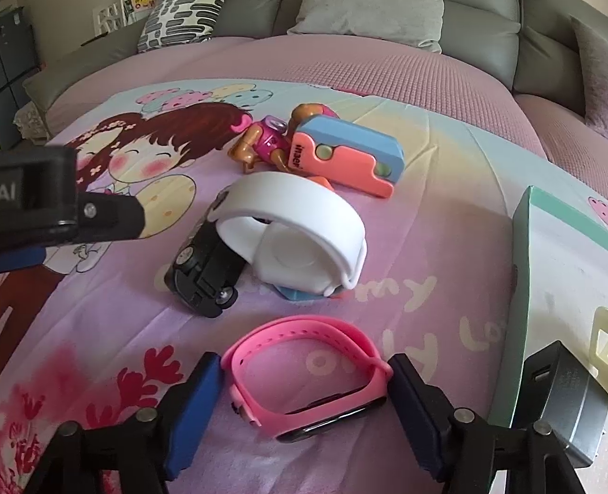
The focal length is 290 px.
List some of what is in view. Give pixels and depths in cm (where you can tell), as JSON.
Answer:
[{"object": "white band", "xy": [296, 210]}, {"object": "pink watch band", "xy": [301, 324]}, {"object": "black toy car", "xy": [201, 277], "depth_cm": 12.2}, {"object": "dark grey box", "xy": [570, 400]}, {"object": "teal-rimmed tray", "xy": [522, 277], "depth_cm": 11.5}]

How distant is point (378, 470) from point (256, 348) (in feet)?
0.24

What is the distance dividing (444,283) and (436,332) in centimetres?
3.0

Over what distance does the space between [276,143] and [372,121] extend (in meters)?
0.12

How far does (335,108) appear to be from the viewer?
272 millimetres

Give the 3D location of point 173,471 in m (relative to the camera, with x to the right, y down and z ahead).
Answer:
(-0.033, 0.055, 0.051)

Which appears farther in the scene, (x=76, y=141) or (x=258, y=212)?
(x=76, y=141)

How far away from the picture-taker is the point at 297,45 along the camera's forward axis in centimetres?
52.5

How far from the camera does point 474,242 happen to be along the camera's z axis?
6.24 inches

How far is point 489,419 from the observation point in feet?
0.30

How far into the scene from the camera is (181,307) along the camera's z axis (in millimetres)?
137

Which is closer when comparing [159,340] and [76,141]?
[159,340]

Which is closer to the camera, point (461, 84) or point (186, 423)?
point (186, 423)

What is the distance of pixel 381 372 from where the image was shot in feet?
0.33

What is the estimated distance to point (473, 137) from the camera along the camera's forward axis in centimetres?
24.9

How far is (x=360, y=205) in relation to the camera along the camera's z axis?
180 millimetres

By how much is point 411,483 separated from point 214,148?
25.7cm

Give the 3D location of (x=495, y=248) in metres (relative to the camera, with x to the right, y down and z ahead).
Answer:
(0.120, -0.002, 0.155)
